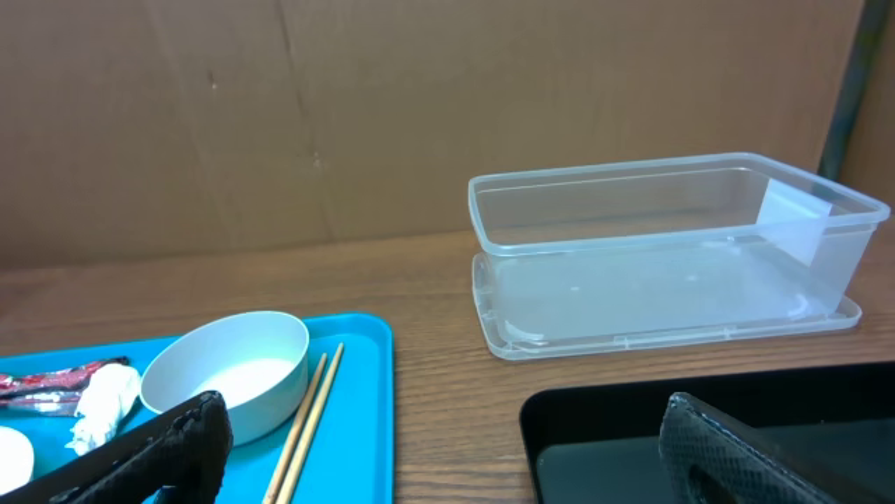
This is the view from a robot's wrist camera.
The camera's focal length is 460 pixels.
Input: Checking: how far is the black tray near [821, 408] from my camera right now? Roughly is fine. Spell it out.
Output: twelve inches
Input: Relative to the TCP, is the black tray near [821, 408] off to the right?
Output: yep
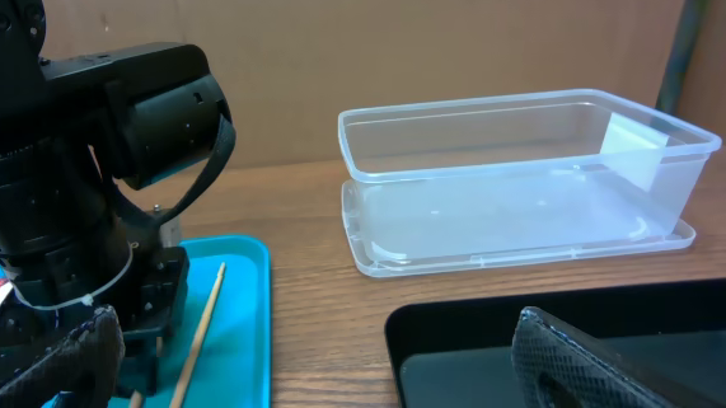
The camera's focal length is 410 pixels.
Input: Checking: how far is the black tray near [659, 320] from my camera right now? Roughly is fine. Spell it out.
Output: twelve inches
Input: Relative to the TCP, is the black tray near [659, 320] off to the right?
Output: yep
